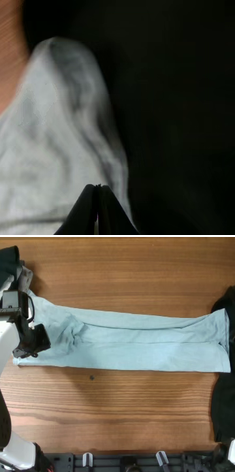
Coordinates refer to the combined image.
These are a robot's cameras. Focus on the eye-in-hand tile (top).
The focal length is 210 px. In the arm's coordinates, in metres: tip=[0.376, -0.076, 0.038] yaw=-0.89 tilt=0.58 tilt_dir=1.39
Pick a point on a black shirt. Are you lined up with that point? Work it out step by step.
Black shirt: at (204, 98)
Going straight down, the gripper lands at: (124, 171)
Gap right in the picture ≈ 0.046 m
Gap up in the picture ≈ 0.046 m
Picture right, in the arm's axes = (cos(yaw), sin(yaw)) = (cos(-0.89), sin(-0.89)) = (0.629, -0.777)
Picture up, in the arm's axes = (-sin(yaw), cos(yaw)) = (0.777, 0.629)
Move = gap right × picture right + gap up × picture up = 0.046 × (0.629, -0.777) + 0.046 × (0.777, 0.629) = (0.065, -0.007) m
Target = tip + move = (0.376, -0.076) + (0.065, -0.007) = (0.441, -0.083) m
Distance to move = √(0.065² + (-0.007)²) = 0.065 m
Lined up (within 0.02 m)? 0.065 ≥ 0.02, so no
